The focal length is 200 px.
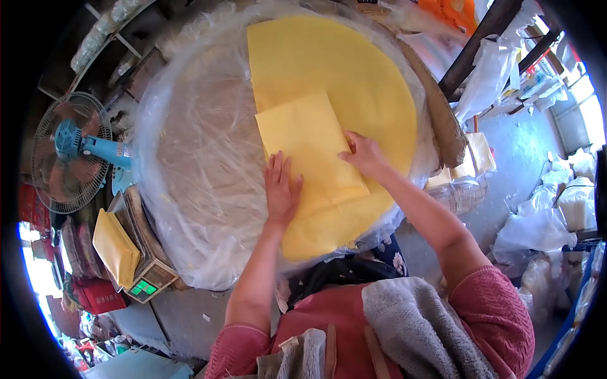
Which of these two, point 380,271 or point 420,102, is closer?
point 380,271

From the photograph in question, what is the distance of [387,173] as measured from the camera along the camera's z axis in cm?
34.7

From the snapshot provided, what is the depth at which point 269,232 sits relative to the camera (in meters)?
0.395

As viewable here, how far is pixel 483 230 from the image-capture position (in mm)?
1019

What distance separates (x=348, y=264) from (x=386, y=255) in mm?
114

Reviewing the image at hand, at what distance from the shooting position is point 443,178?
2.273 feet

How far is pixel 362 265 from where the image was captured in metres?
0.393

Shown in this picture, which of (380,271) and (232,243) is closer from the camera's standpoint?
(380,271)

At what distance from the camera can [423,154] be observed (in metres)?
0.435

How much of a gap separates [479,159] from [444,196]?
0.305 meters

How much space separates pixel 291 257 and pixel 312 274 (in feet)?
0.240

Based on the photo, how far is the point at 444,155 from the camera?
0.435 m

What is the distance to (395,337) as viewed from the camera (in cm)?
13.8

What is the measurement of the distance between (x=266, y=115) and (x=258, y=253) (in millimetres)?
345

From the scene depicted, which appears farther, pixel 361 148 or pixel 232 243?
pixel 232 243

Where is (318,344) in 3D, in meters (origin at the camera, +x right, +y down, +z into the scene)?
(0.004, 0.154, 0.154)

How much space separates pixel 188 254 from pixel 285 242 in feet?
0.884

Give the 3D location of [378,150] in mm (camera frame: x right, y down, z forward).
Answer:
(124, -83, 362)

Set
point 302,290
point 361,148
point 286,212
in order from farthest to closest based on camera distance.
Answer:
point 302,290
point 286,212
point 361,148

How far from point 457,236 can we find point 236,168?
513 millimetres

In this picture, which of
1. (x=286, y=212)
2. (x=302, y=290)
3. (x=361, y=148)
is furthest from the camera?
(x=302, y=290)

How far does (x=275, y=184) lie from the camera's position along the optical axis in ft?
1.377

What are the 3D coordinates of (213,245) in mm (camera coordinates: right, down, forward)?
(-254, 133, 428)
